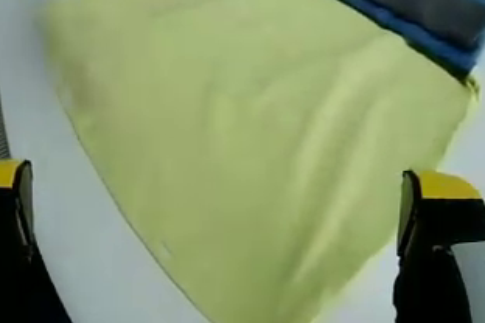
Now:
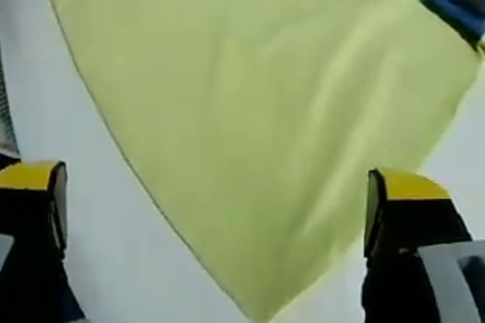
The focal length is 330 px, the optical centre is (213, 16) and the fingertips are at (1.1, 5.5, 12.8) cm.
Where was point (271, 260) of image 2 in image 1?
[266, 304]
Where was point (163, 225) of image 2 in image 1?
[161, 276]
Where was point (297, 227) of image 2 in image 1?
[290, 272]
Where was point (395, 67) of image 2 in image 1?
[383, 111]
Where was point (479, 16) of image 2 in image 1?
[467, 51]
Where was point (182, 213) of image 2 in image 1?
[178, 263]
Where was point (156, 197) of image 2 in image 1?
[153, 250]
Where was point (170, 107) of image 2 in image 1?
[164, 164]
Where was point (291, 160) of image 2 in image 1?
[282, 210]
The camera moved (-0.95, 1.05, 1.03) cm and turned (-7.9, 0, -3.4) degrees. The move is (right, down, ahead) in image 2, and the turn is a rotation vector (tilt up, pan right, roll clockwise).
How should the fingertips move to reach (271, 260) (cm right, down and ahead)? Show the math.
Match in image 1: (266, 304)
Lens distortion: too large to triangulate
Depth by eye: about 12.7 cm
Right of the camera: about 2.9 cm
Down from the camera: about 11.9 cm
From the fingertips = (right, down, depth) - fingertips = (2.9, 11.9, 12.7) - (1.1, 5.5, 12.8) = (1.8, 6.4, -0.1) cm
Between the fingers? no
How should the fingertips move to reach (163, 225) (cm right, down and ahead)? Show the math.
Match in image 1: (161, 276)
Lens distortion: too large to triangulate
Depth by eye: about 14.3 cm
Right of the camera: about -2.5 cm
Down from the camera: about 10.8 cm
From the fingertips = (right, down, depth) - fingertips = (-2.5, 10.8, 14.3) - (1.1, 5.5, 12.8) = (-3.6, 5.3, 1.5) cm
Between the fingers? no
